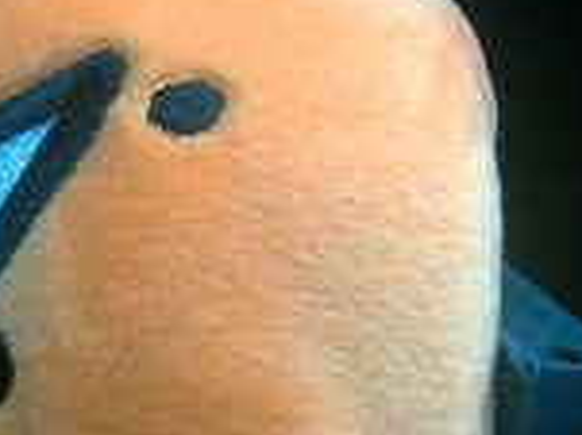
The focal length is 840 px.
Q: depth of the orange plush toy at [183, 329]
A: 7.3 centimeters from the camera.
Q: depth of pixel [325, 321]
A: 7.5 centimeters from the camera.
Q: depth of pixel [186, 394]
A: 7.2 centimeters from the camera.
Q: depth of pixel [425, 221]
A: 7.9 centimeters from the camera.
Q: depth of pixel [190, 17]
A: 8.1 centimeters from the camera.
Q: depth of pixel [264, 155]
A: 7.7 centimeters from the camera.
